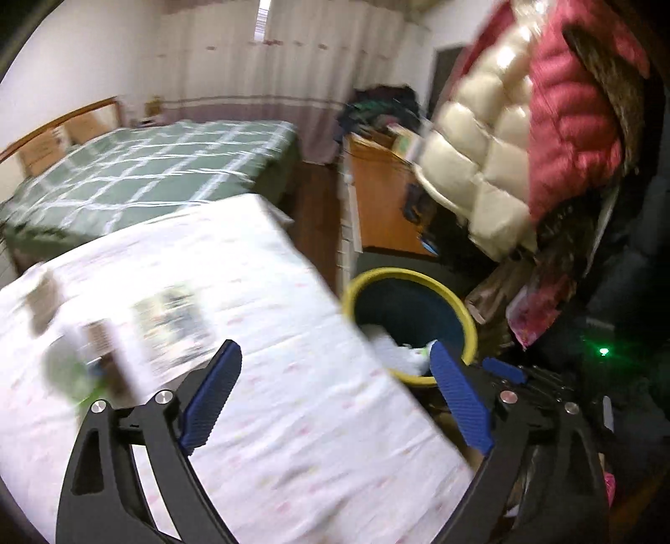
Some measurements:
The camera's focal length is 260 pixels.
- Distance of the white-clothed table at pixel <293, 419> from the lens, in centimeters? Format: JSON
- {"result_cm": 21.6}
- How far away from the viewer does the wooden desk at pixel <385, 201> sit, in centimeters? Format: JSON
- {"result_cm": 101.0}
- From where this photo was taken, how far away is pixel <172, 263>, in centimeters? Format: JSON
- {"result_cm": 33.3}
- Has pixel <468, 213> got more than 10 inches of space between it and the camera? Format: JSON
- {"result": true}
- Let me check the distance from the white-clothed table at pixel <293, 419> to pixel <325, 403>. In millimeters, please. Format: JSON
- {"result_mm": 36}
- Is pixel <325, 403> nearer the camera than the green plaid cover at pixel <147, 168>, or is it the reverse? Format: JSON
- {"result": "pixel <325, 403>"}
